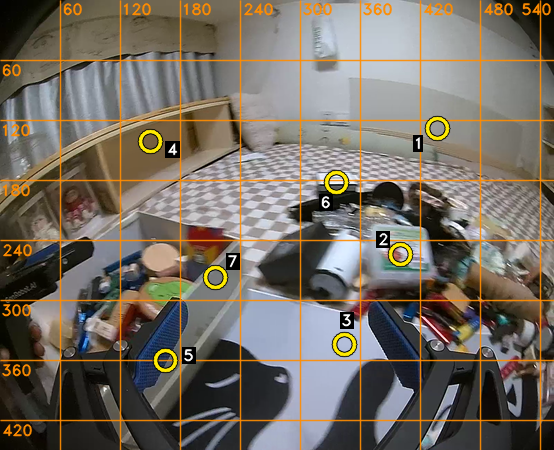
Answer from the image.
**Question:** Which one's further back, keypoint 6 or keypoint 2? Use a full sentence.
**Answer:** Of keypoint 6 and keypoint 2, the one farther from the camera is keypoint 6.

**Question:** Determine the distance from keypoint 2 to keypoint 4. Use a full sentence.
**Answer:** Taking depth into account, keypoint 2 and keypoint 4 are 1075 millimetres apart.

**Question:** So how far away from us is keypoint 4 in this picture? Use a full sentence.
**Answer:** The range from the camera to keypoint 4 is 813 millimetres.

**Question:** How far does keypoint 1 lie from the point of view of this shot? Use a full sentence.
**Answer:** The z-distance from the camera to keypoint 1 is 824 millimetres.

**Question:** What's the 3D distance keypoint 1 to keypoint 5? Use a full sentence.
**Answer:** The distance separating keypoint 1 and keypoint 5 is roughly 1367 millimetres.

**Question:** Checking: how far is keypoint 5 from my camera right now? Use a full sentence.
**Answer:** The camera is separated from keypoint 5 by 79 millimetres.

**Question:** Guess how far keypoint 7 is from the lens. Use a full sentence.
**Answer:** The camera is separated from keypoint 7 by 247 millimetres.

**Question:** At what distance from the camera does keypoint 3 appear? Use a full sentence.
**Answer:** The camera sees keypoint 3 at a depth of 258 millimetres.

